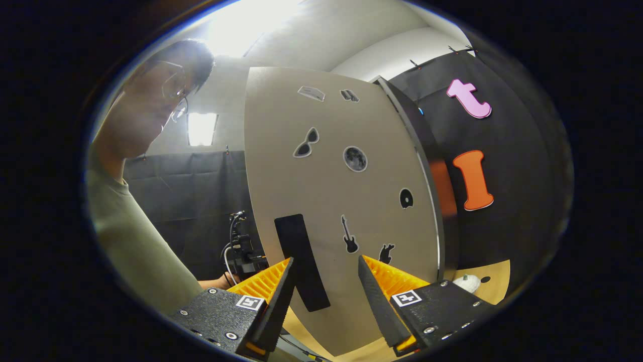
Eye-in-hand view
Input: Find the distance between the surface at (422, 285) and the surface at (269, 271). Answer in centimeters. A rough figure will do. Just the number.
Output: 11
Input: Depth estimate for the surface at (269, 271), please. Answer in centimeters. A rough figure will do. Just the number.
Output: 11
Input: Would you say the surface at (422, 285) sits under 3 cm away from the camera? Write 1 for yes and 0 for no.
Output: 0
